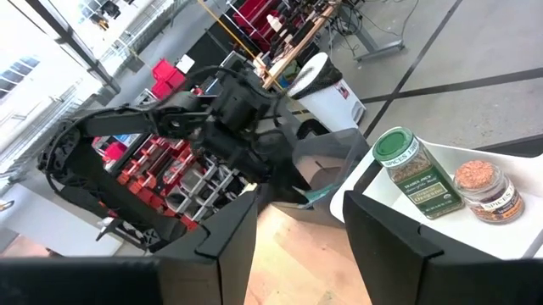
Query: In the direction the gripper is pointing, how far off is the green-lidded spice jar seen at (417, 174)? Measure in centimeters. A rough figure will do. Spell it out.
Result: sixteen centimetres
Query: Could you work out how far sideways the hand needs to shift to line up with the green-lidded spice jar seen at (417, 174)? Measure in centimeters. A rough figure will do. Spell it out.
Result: right by fourteen centimetres
